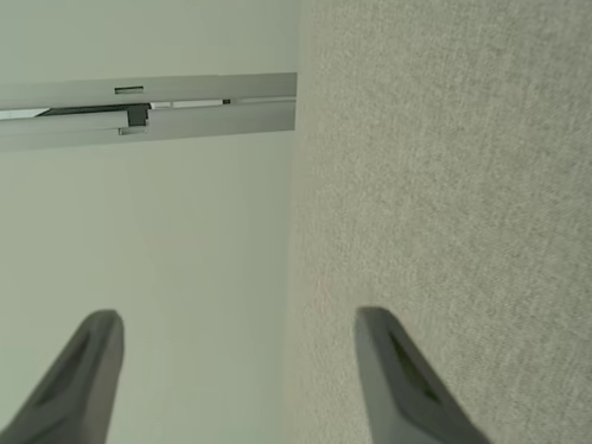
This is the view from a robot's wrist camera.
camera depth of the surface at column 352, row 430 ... 321 millimetres.
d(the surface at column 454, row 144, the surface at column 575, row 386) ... 88 millimetres.
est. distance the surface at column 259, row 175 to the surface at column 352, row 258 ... 526 millimetres.
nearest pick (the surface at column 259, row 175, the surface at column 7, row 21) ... The surface at column 7, row 21.
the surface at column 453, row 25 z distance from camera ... 211 millimetres.
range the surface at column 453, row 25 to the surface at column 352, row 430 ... 212 millimetres.
